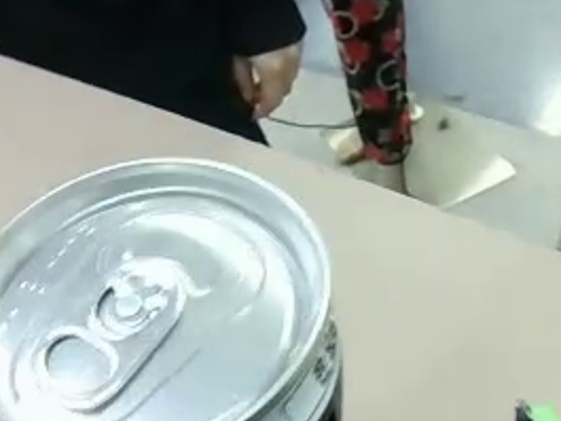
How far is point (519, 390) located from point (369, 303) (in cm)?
6.2

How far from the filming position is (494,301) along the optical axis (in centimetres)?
25.1

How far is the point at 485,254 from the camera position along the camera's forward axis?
0.268 meters

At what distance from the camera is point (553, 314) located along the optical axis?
0.794 ft

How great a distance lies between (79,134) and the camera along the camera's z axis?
14.86 inches

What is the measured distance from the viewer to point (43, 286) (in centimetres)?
11.2

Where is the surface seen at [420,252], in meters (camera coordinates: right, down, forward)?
(0.051, 0.015, 0.275)

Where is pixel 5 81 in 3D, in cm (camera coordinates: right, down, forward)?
(-16.6, -7.9, 44.0)

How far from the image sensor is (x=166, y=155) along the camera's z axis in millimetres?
347

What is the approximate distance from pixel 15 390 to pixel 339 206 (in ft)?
0.691

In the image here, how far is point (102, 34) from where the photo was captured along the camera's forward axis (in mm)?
642

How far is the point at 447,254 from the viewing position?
27.1 cm

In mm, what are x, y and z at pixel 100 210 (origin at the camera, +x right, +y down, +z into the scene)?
(-29, 0, 120)

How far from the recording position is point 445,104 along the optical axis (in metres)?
1.762
